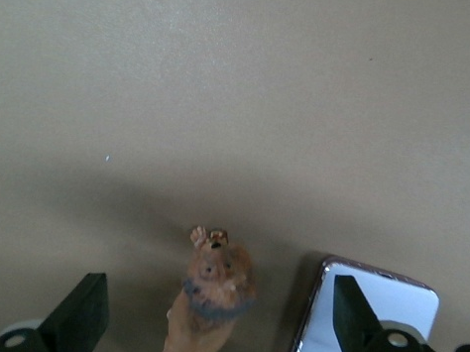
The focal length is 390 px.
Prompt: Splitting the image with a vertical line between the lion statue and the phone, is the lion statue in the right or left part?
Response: Left.

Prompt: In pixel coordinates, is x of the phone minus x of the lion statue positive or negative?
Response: Positive.

